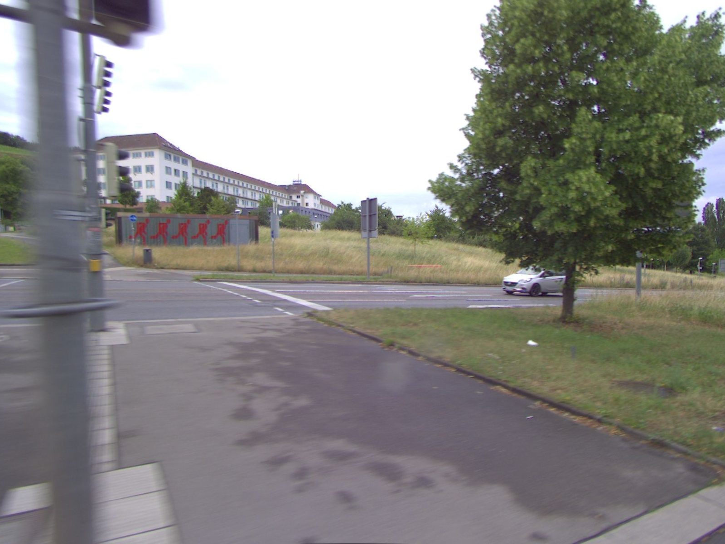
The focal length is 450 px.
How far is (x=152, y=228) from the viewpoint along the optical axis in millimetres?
38916

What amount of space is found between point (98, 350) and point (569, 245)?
8.38 metres

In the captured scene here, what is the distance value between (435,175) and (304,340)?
5832mm

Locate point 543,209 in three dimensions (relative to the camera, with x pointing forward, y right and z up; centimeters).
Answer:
(857, 344, 114)

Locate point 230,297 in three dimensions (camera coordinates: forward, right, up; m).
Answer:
(12.38, -3.67, -0.68)

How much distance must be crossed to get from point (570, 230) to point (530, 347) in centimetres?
323

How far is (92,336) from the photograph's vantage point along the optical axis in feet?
21.5

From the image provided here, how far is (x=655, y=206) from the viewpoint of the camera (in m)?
8.96

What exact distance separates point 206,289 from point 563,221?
34.5 ft

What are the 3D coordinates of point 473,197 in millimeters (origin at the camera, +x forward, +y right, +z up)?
(9925, 2445, 1570)

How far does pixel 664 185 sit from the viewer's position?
8807 millimetres

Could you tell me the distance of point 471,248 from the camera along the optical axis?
56888 millimetres

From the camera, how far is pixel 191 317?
8617mm

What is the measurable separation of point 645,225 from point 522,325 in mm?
3502

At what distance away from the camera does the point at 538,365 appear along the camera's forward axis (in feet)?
19.3

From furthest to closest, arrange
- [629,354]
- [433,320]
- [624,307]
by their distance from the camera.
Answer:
[624,307]
[433,320]
[629,354]

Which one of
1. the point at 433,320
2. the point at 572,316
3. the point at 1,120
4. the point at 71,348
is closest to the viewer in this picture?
the point at 1,120

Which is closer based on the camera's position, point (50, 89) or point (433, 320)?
point (50, 89)

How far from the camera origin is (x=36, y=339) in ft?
20.5

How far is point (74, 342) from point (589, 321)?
9866 millimetres

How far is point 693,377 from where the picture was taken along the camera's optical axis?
586cm

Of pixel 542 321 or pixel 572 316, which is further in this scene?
pixel 572 316

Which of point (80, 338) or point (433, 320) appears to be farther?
point (433, 320)
